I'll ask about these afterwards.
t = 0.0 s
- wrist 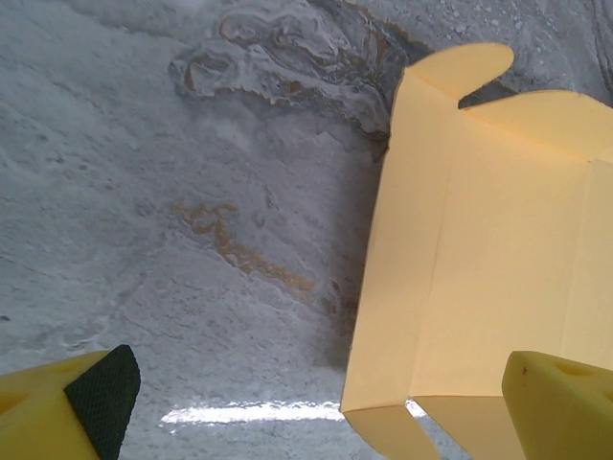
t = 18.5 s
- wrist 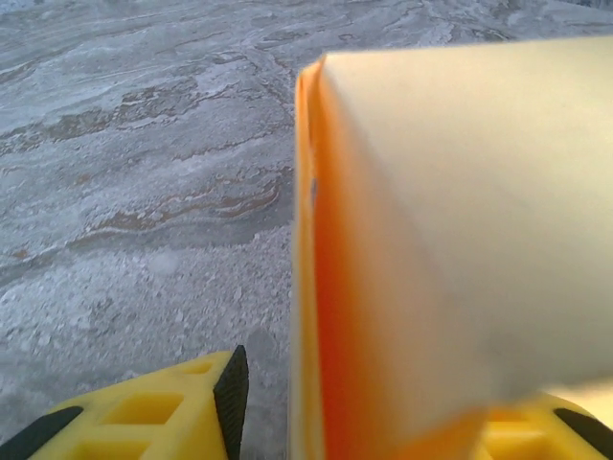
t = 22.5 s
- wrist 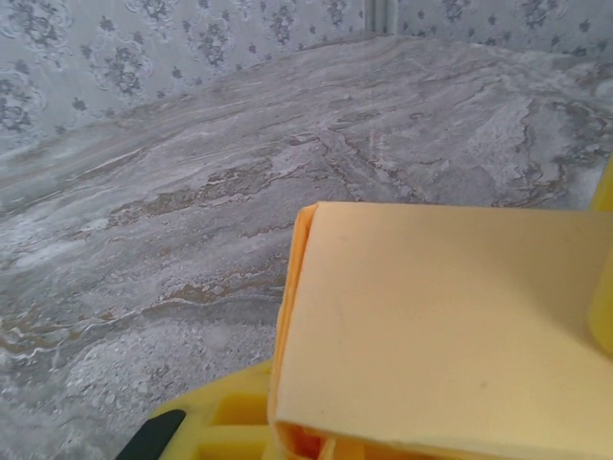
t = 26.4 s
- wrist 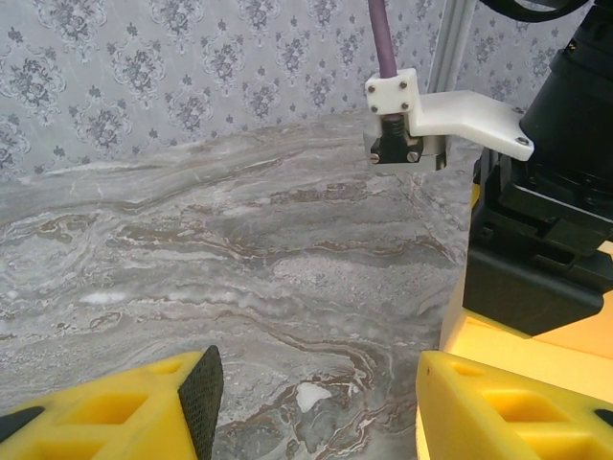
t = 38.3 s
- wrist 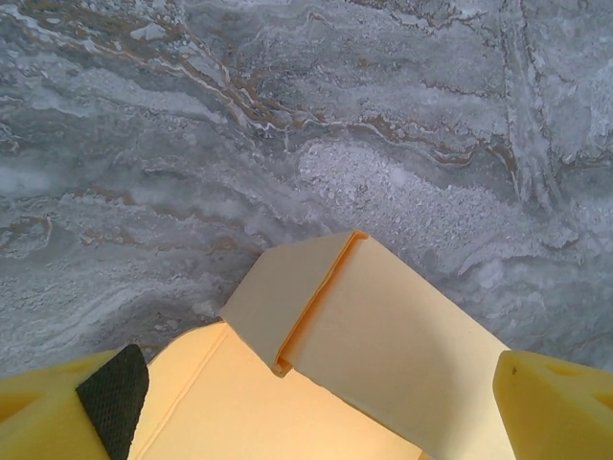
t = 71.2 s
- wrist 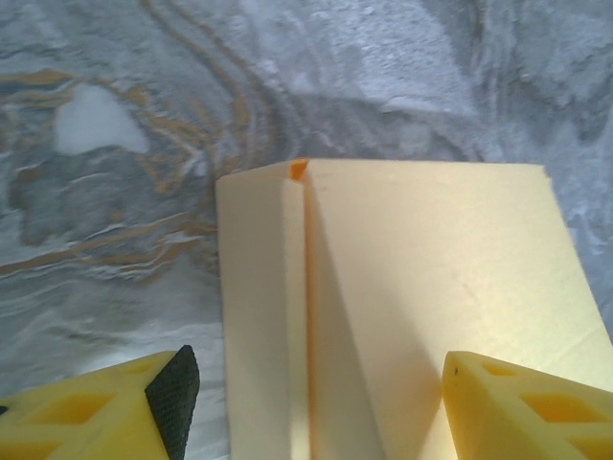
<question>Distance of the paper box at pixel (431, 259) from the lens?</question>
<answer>Close to 0.104 metres.</answer>
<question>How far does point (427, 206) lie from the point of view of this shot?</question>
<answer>The depth is 0.109 metres.</answer>
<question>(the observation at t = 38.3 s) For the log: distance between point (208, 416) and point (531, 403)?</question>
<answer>roughly 0.150 metres</answer>
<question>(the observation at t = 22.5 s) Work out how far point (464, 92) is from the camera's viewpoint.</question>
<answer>Maybe 0.362 metres.</answer>
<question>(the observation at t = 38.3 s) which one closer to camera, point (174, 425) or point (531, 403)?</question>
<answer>Point (531, 403), by the look of it.</answer>
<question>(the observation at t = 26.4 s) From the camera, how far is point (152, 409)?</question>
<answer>That's 0.063 metres.</answer>
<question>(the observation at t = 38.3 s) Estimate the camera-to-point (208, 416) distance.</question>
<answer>0.180 metres from the camera.</answer>
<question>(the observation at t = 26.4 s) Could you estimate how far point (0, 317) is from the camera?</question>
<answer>0.274 metres, roughly.</answer>
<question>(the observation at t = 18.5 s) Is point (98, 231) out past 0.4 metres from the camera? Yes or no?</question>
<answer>no</answer>
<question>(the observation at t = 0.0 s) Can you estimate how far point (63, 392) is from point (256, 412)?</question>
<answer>It comes to 0.113 metres.</answer>
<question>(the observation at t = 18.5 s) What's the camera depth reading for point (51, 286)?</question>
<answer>That's 0.145 metres.</answer>
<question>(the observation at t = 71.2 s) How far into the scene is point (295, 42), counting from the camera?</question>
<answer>About 0.132 metres.</answer>
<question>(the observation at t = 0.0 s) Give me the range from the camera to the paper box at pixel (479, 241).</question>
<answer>Maybe 0.199 metres.</answer>
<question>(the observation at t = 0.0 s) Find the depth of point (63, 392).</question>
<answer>0.070 metres, roughly.</answer>
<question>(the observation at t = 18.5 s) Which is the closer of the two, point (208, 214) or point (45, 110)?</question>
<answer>point (208, 214)</answer>
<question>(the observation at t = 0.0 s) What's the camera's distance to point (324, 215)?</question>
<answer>Looks like 0.176 metres.</answer>
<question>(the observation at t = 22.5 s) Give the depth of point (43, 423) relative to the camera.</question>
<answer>I'd estimate 0.145 metres.</answer>
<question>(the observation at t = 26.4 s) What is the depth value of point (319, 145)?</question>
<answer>It's roughly 0.550 metres from the lens.</answer>
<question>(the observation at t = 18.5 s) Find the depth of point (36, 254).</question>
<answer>Looks like 0.155 metres.</answer>
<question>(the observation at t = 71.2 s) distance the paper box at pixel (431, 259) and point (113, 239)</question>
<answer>The distance is about 0.087 metres.</answer>
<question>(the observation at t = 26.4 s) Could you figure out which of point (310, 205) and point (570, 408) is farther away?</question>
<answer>Point (310, 205) lies farther out.</answer>
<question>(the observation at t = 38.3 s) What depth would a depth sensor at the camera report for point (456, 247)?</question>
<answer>Point (456, 247) sits about 0.244 metres away.</answer>
